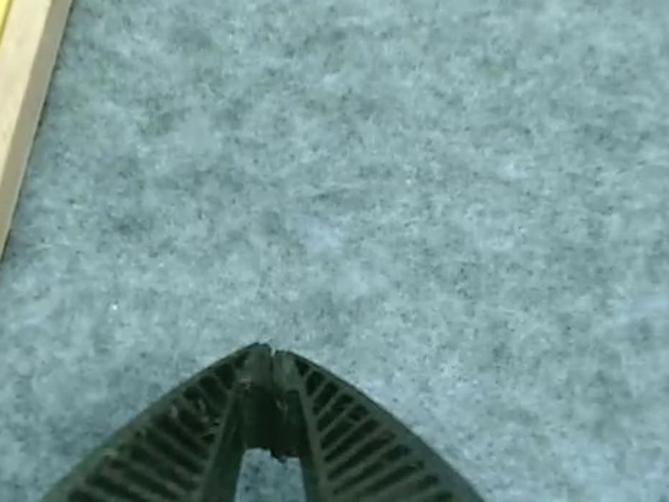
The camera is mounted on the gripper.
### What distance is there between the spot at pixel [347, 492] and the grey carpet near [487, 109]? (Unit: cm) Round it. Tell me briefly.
~10 centimeters

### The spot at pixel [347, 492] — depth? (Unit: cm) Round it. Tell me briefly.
About 9 centimeters from the camera.

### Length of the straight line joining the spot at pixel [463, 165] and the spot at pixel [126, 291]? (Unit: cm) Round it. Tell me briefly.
Roughly 8 centimeters.

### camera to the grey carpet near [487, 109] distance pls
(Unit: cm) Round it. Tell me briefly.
Somewhere near 15 centimeters.

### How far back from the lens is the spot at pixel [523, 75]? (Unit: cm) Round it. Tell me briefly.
Close to 15 centimeters.

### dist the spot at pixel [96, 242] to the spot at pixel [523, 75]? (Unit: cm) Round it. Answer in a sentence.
I'd say 11 centimeters.

